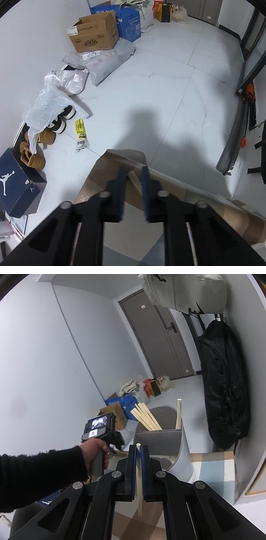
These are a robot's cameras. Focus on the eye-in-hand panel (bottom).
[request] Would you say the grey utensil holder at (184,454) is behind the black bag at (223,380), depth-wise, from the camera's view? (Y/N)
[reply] N
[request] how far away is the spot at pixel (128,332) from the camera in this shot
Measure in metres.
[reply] 2.173 metres from the camera.
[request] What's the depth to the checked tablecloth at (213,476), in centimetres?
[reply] Depth: 21.4 centimetres.
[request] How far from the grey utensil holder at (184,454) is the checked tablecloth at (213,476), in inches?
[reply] roughly 4.8 inches
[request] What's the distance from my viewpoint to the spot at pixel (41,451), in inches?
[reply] Maybe 31.0 inches.
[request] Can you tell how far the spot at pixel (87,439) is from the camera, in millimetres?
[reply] Somewhere near 317 millimetres.
